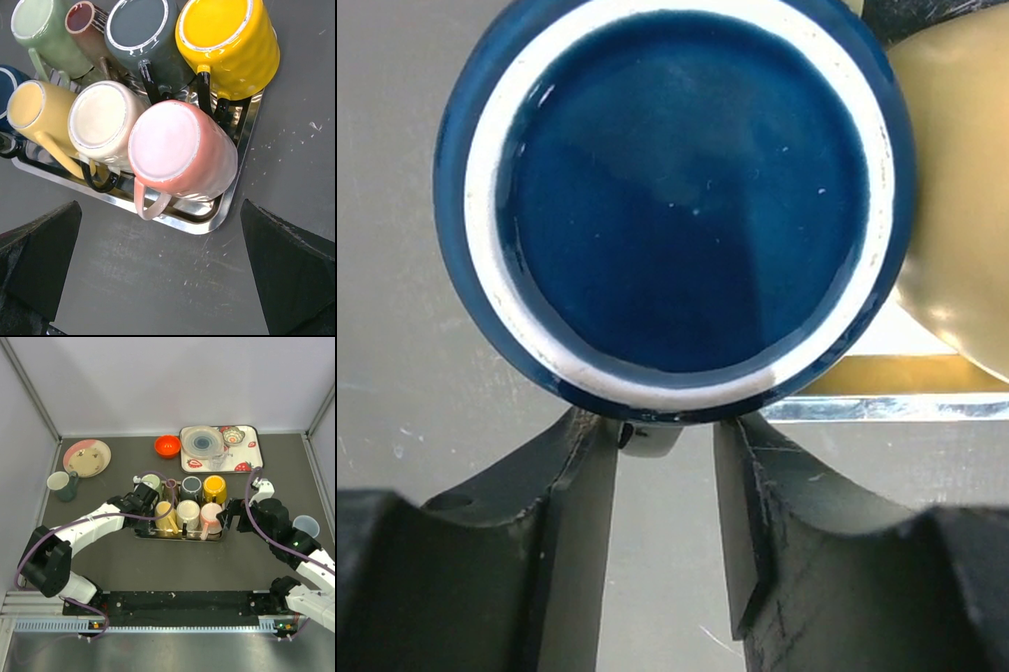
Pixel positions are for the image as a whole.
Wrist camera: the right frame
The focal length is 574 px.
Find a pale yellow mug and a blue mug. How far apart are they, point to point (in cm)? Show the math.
Pale yellow mug: pixel (1005, 219), depth ~ 8.3 cm
Blue mug: pixel (682, 189), depth ~ 9.3 cm
Difference in the image plane ~ 4.7 cm
Depth difference = 9.3 - 8.3 = 1.0 cm
Straight-line distance = sqrt(difference in the image plane**2 + depth difference**2) = sqrt(4.7**2 + 1.0**2) = 4.8 cm
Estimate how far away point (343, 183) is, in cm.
19.2
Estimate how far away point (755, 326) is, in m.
0.10
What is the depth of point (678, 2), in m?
0.08
